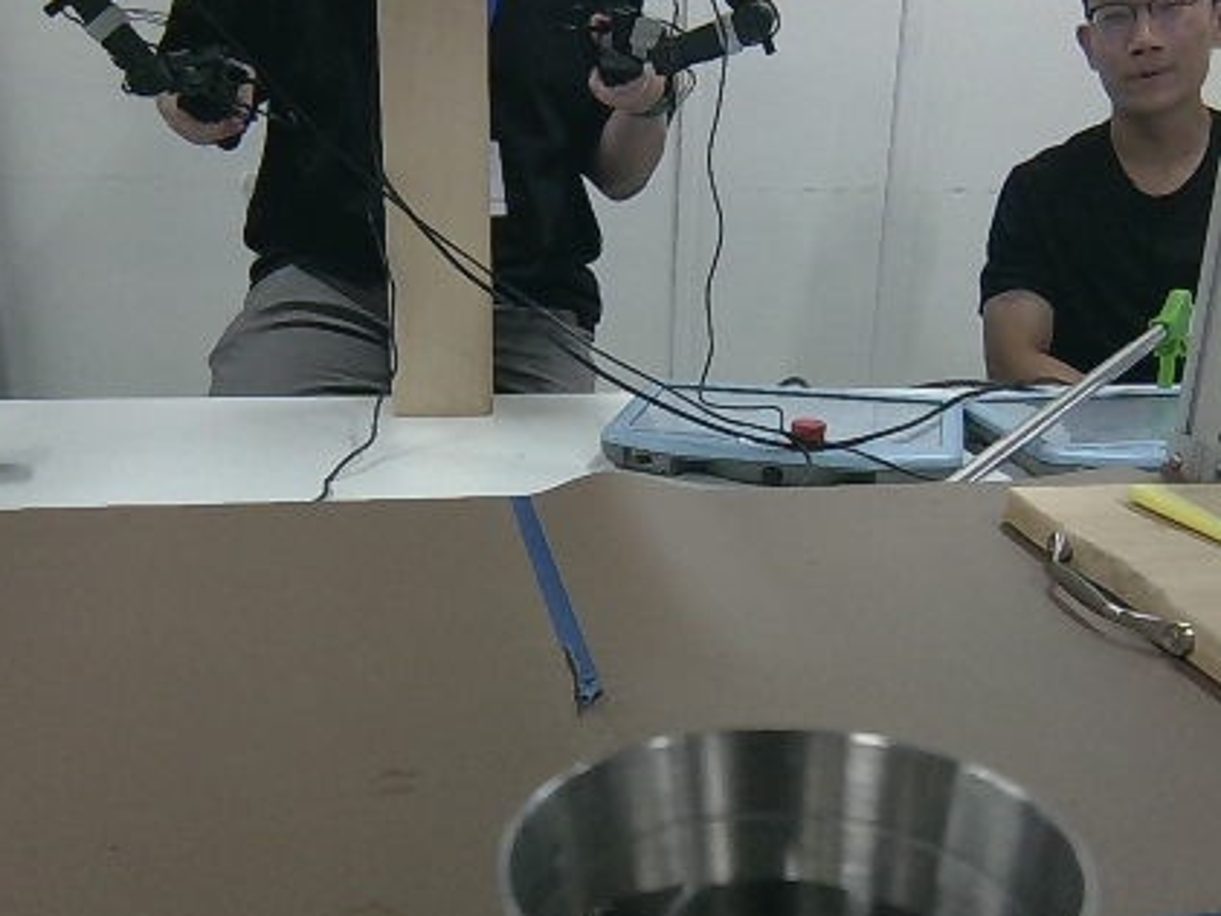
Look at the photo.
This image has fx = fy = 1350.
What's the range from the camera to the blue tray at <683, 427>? 1131 millimetres
